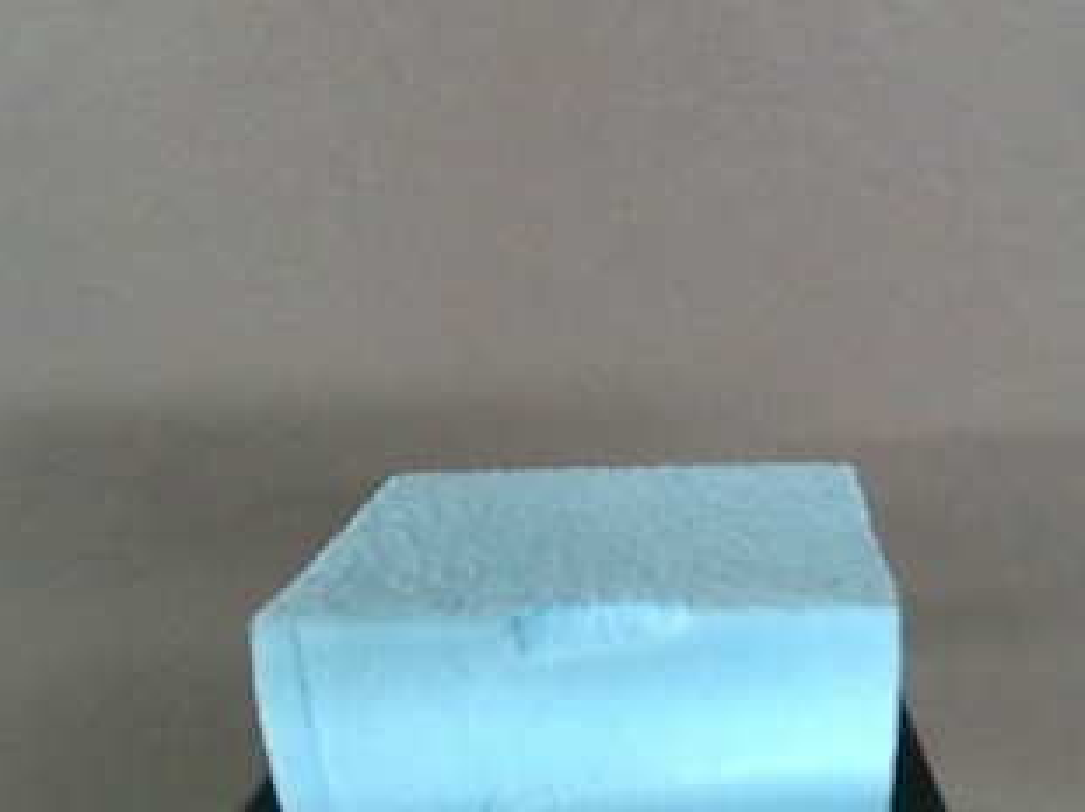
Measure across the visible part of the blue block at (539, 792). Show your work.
Real span ~ 5.8 cm
Endpoints: (281, 792), (890, 792)
Span in the image = 890 - 281 = 609 px
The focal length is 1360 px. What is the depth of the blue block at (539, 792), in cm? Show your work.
Distance from the camera = focal length * real span / span in the image = 1360 * 5.8 / 609 = 13.0 cm
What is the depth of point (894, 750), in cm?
13.4
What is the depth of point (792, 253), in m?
0.25
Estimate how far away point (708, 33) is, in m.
0.25
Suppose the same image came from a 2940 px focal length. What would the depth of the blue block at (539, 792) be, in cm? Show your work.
Distance from the camera = focal length * real span / span in the image = 2940 * 5.8 / 609 = 28.0 cm
